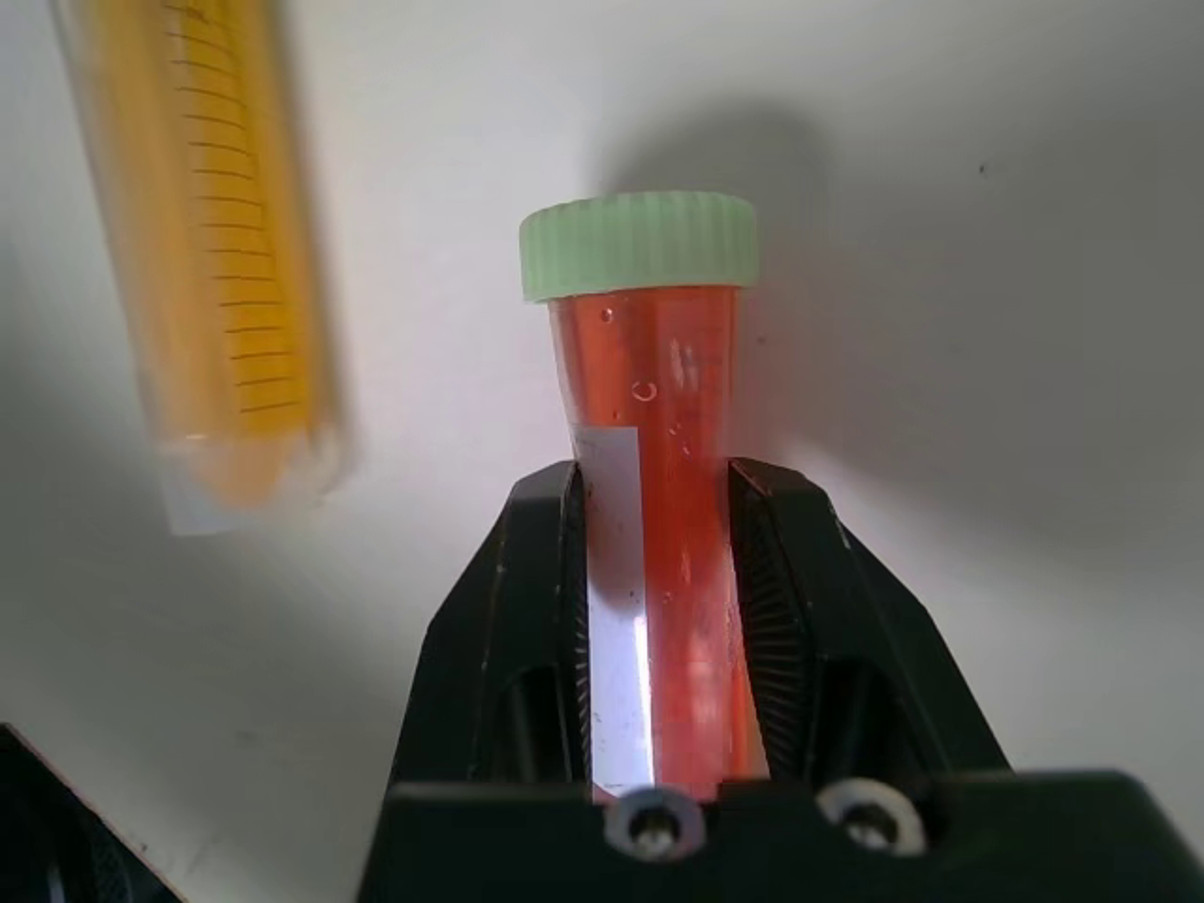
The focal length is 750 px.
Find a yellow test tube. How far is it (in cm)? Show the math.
Pixel: (181, 85)
Edges: (117, 268), (309, 230)
Size in pixels = √((309 − 117)² + (268 − 230)²) = 196 px
Real size ≈ 3.3 cm
Distance from the camera = focal length × real size ÷ size in pixels = 750 × 3.3 ÷ 196 = 12.6 cm
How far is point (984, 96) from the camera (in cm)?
10.3
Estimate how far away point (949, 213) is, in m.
0.11
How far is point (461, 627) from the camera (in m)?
0.07
